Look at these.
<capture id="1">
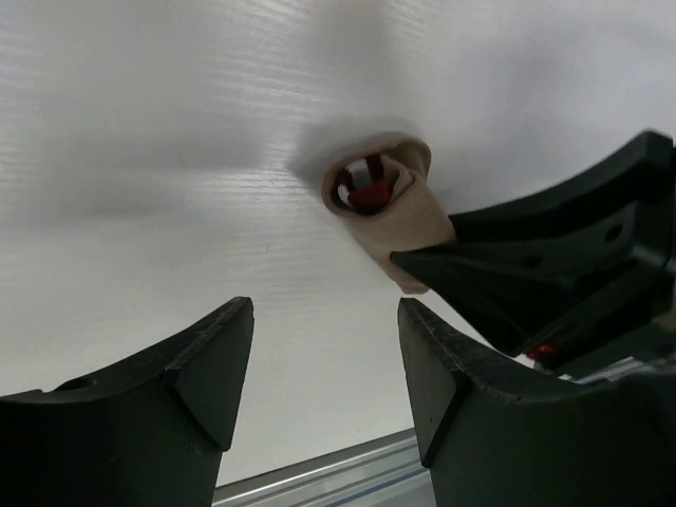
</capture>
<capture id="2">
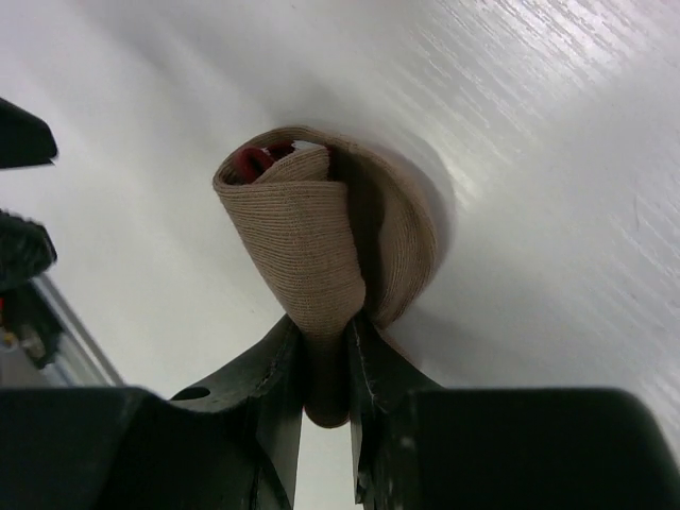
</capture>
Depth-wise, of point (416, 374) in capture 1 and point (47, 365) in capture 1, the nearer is point (416, 374) in capture 1.
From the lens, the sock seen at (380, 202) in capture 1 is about 18.2 cm away.
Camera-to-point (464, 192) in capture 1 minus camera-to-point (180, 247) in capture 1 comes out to 6.7 cm.
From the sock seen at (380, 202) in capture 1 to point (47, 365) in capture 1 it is 16.8 cm.
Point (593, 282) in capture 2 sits 11.3 cm from the camera.
